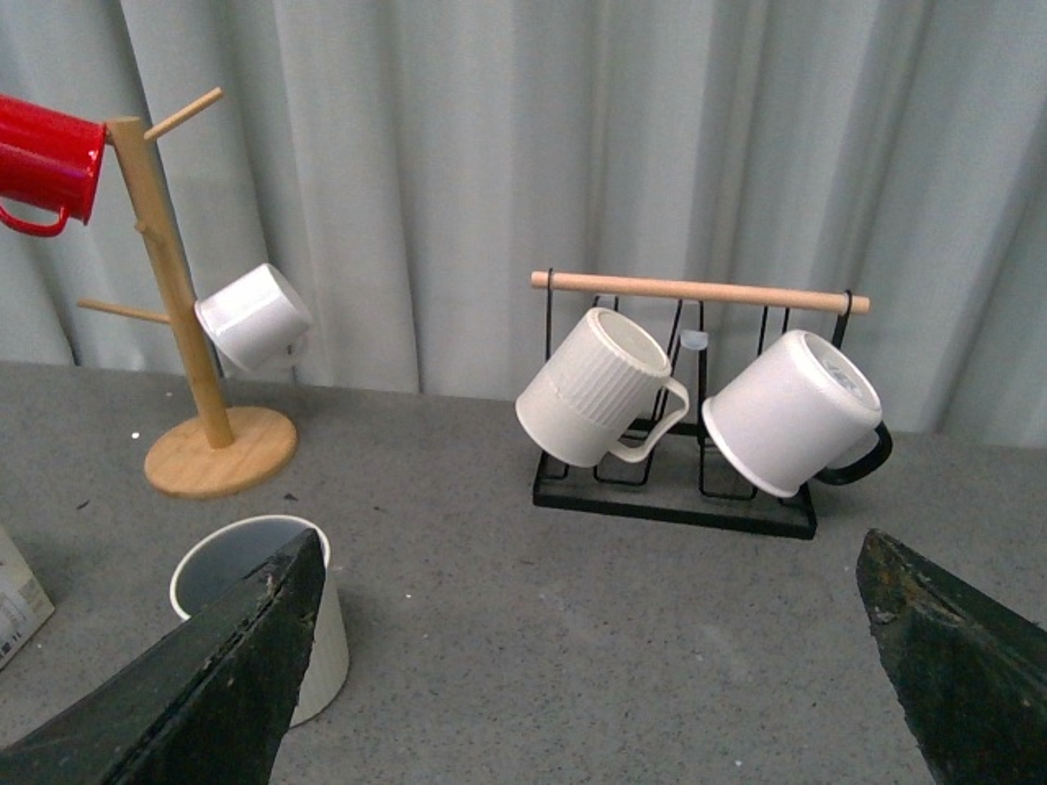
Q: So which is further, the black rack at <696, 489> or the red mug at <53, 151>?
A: Probably the black rack.
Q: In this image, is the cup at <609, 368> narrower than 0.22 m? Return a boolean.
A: true
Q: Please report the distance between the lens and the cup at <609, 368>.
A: 44.9 cm.
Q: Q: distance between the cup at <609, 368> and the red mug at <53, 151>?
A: ~38.8 cm
